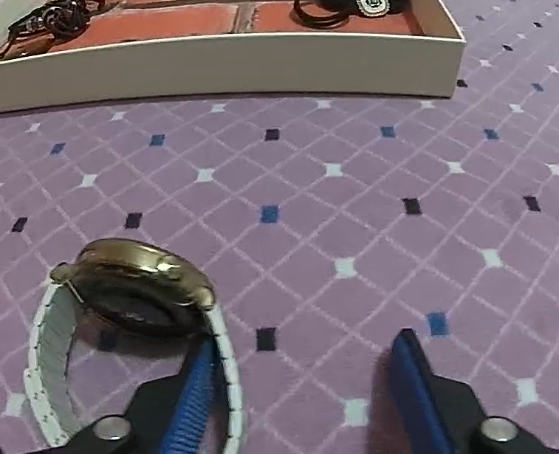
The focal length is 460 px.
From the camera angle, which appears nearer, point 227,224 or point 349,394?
point 349,394

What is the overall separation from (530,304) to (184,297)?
112mm

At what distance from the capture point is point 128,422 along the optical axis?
0.261 ft

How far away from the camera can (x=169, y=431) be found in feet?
0.261

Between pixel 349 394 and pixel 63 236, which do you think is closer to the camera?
pixel 349 394

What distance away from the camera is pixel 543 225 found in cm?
16.0

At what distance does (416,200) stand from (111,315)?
0.118 metres

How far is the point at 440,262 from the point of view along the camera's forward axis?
151 millimetres

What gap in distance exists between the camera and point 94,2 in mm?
345

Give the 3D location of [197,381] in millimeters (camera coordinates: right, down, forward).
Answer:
(-19, 35, 99)

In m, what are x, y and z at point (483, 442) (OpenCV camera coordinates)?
(0.036, 0.039, 0.070)

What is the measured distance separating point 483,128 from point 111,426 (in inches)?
8.05

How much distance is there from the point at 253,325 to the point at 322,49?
13.8 centimetres

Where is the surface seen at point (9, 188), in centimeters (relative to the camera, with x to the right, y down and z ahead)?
(-12.8, -1.8, 19.0)

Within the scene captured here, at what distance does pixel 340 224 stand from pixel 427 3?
7.24 inches

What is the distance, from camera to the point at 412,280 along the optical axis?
0.147m

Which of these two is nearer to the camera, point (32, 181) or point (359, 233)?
point (359, 233)

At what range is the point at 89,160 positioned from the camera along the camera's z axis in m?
0.198

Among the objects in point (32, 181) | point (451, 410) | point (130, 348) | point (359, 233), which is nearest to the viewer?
point (451, 410)

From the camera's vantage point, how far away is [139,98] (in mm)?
231

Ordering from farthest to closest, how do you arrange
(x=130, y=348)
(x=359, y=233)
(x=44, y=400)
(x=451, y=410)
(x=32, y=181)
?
(x=32, y=181) > (x=359, y=233) > (x=130, y=348) > (x=44, y=400) > (x=451, y=410)

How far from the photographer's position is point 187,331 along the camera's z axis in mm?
126

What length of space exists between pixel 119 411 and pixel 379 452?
7.5cm
